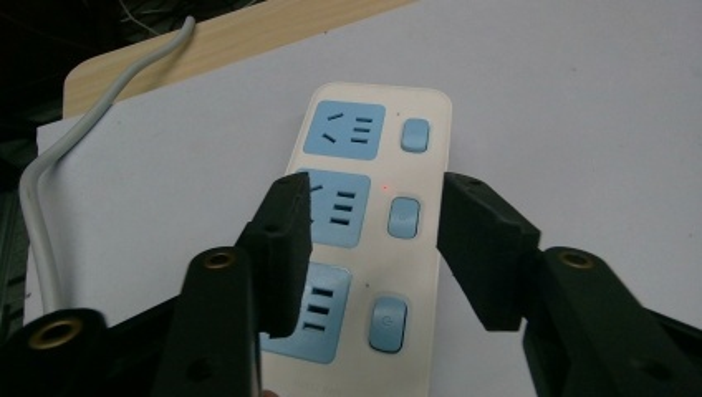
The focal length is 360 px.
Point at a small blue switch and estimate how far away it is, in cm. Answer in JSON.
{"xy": [386, 336], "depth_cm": 12.1}
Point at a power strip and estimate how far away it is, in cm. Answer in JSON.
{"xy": [371, 146], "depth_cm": 16.2}
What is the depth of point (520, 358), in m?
0.14
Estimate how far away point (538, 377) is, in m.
0.07
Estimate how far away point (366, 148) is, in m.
0.16
